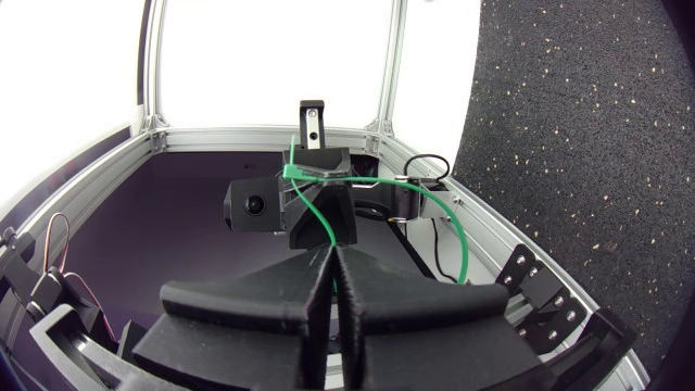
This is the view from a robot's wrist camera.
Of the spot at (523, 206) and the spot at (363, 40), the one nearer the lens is the spot at (523, 206).
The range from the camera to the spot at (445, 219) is 17.8 in.
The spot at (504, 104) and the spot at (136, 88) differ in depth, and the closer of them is the spot at (504, 104).
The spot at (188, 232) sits 67.7 in from the camera.
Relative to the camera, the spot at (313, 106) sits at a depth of 7.6 in.
